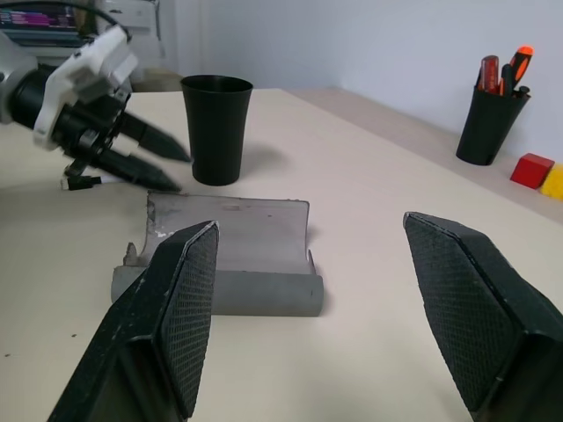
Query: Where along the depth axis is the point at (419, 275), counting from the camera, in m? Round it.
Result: 0.09 m
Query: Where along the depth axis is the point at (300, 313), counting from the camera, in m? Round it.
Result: 0.25 m
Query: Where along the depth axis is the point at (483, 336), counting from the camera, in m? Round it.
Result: 0.06 m
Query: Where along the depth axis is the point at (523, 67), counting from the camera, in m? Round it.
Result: 0.55 m
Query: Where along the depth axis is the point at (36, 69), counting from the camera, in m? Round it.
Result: 0.28 m
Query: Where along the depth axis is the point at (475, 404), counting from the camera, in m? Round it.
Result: 0.07 m
